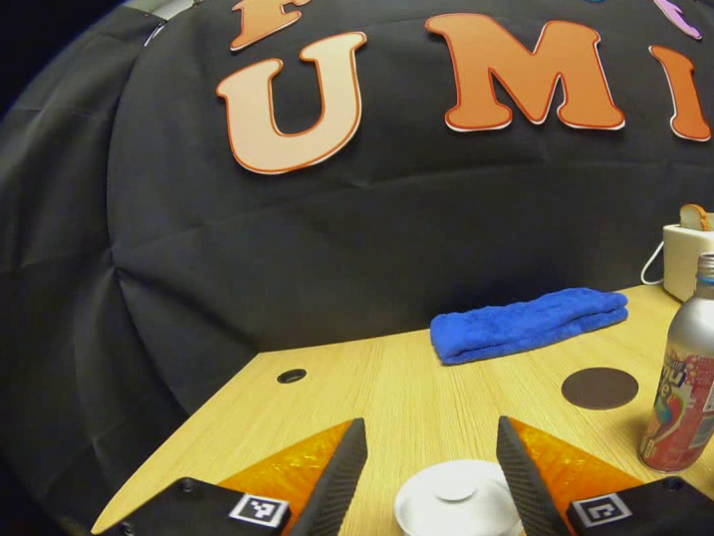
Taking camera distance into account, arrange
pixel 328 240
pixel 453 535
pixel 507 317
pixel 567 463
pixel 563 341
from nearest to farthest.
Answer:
pixel 567 463
pixel 453 535
pixel 563 341
pixel 507 317
pixel 328 240

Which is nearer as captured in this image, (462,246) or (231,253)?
(462,246)

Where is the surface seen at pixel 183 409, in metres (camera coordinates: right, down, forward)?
(-0.475, 0.390, 0.665)

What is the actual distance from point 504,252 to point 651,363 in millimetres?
359

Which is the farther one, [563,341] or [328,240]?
[328,240]

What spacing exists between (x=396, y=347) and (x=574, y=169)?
0.527m

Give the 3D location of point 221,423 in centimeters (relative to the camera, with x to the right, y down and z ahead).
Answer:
(-22.2, 25.7, 40.4)

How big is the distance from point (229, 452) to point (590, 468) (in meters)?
0.402

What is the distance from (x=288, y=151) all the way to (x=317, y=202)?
13.4 cm

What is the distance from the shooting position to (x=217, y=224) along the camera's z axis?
631mm

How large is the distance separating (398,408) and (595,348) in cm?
31.2

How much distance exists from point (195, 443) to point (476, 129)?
2.403 ft

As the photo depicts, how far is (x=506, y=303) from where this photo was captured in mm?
593

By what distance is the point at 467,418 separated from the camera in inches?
12.23

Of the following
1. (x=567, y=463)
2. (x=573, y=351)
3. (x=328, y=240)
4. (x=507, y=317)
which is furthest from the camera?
(x=328, y=240)

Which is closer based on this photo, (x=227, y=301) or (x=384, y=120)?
(x=384, y=120)

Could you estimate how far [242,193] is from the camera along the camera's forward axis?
61.5cm

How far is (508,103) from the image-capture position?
0.467m

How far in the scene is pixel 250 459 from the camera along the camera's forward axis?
304mm

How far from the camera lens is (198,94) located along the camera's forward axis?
0.571m

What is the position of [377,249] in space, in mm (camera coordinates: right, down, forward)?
(39, -40, 610)

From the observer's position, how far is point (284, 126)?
574mm

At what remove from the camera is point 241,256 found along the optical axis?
0.645m
